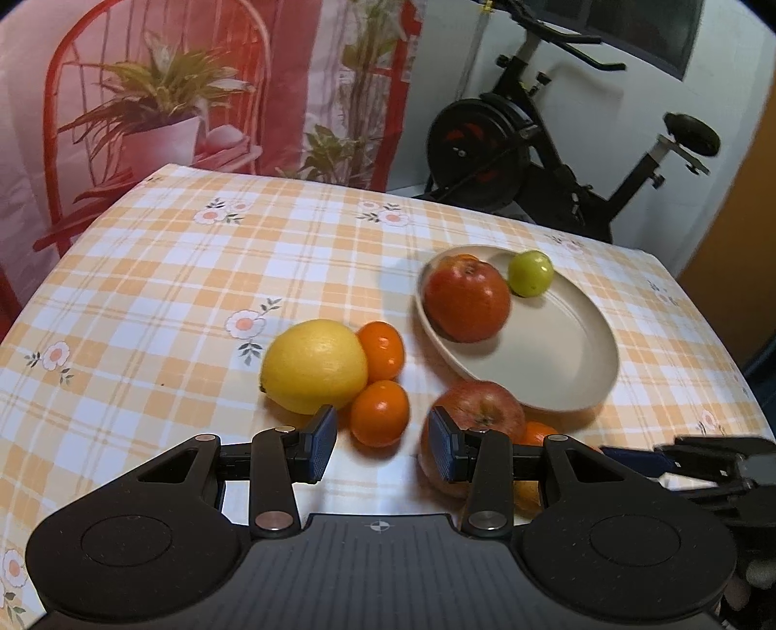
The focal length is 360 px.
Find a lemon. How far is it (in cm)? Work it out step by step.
Pixel: (314, 366)
Opposite edges: (259, 378), (365, 355)
Size in the image = sqrt((365 - 259)^2 + (378 - 355)^2) = 108 px
Actual size ≈ 6.3 cm
Depth = focal length * actual size / size in the image = 360 * 6.3 / 108 = 21.0 cm
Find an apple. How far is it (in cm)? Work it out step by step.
Pixel: (467, 298)
Opposite edges: (432, 271), (502, 326)
Size in the image = sqrt((502 - 432)^2 + (326 - 271)^2) = 89 px
Actual size ≈ 6.8 cm
Depth = focal length * actual size / size in the image = 360 * 6.8 / 89 = 27.5 cm
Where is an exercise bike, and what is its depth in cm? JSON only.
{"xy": [480, 141], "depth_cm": 122.3}
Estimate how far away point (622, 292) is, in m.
0.409
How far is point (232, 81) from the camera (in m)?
0.478
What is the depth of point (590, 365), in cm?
28.8
